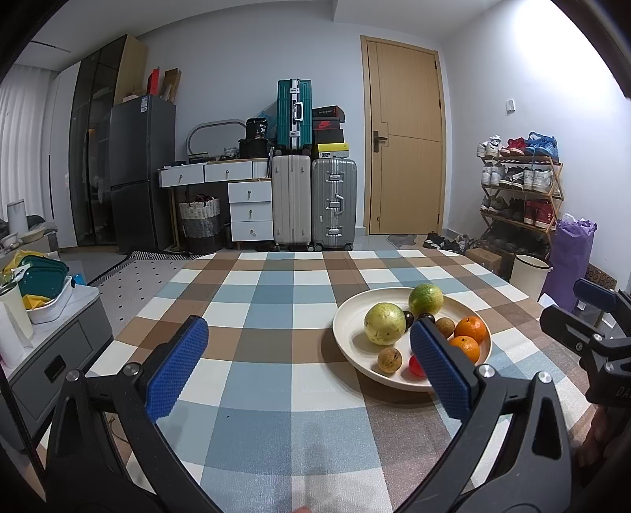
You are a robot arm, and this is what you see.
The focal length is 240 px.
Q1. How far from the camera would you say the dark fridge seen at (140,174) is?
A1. 66 inches

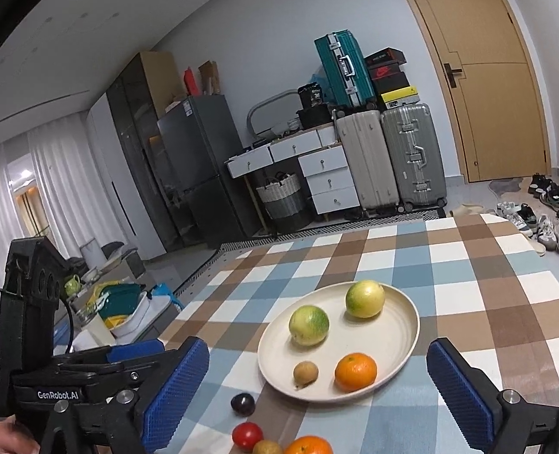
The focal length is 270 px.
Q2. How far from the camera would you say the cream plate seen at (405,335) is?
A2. 10 inches

